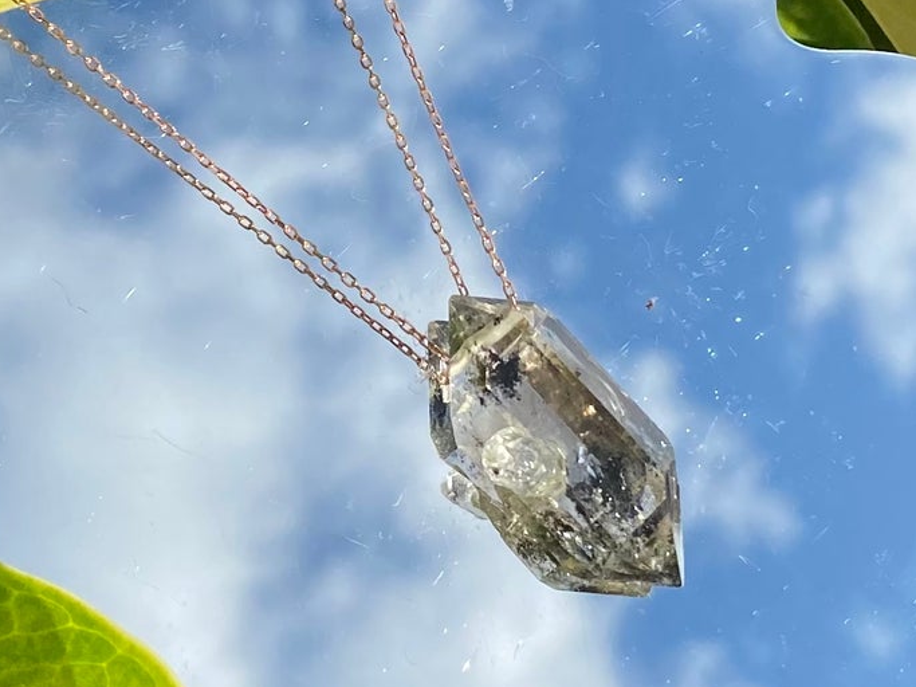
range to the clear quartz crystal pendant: 0.195 m
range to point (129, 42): 0.208 m
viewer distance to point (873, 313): 0.201 m
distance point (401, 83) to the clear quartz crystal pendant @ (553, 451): 0.030 m
